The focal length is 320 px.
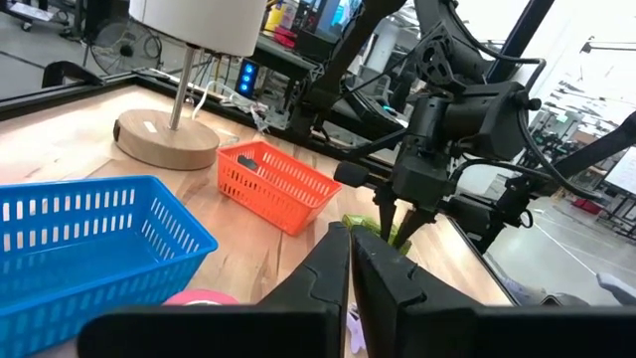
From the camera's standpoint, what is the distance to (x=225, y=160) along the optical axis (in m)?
0.42

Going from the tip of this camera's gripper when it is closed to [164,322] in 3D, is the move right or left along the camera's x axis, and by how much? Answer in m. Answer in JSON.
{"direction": "left", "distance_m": 0.027}

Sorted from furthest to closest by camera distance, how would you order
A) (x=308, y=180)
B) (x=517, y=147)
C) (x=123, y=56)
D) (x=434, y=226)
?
(x=123, y=56)
(x=434, y=226)
(x=308, y=180)
(x=517, y=147)

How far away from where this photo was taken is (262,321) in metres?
0.04

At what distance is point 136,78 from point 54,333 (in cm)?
62.5

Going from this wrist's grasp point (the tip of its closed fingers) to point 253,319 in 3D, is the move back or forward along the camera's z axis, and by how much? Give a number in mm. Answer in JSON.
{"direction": "back", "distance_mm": 74}

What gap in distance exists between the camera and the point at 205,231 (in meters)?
0.27

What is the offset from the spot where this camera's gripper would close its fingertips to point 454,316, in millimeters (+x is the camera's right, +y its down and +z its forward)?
(7, -2, -69)

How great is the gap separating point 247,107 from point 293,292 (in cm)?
76.7

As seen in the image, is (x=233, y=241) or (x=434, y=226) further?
(x=434, y=226)

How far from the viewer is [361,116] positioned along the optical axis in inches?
40.31

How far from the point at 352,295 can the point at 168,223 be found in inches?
8.18

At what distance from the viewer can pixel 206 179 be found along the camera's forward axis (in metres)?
0.46

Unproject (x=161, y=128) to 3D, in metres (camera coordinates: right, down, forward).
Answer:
(-0.230, -0.077, 0.463)

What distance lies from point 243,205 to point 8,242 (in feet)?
0.77

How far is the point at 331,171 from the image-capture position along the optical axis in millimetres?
702

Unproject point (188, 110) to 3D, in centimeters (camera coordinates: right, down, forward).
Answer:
(-27.3, -14.7, 66.1)

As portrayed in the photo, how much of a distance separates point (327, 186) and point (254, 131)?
30.1 centimetres

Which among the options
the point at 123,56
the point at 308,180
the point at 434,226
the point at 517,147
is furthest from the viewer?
the point at 123,56

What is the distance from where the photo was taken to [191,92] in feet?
2.41

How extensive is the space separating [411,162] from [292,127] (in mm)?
429

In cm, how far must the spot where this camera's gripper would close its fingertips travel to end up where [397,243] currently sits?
32.1

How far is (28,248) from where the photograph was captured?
245 mm

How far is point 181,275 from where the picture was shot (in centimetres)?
25.3

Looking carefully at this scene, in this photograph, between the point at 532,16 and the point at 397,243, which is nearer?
the point at 397,243

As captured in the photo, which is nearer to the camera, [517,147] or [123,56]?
[517,147]

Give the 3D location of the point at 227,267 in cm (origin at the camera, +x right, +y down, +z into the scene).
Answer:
(-9.5, 8.6, 32.5)
